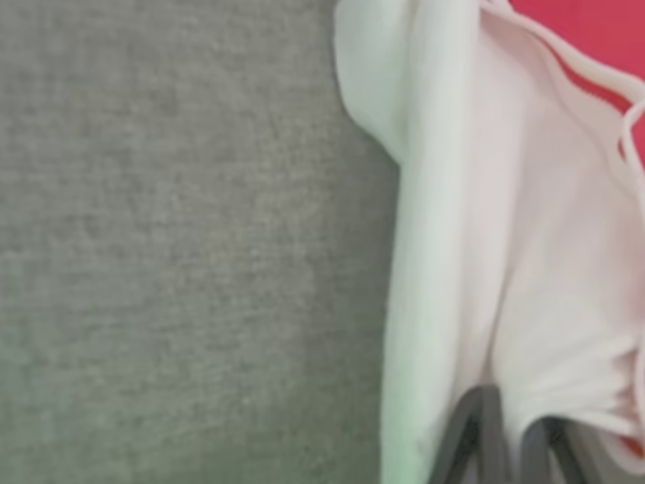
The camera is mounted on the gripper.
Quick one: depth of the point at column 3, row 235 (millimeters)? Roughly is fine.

105 millimetres

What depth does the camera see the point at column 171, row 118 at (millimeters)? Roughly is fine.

119 millimetres

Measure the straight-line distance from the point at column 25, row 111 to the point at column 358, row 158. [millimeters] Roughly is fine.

50 millimetres

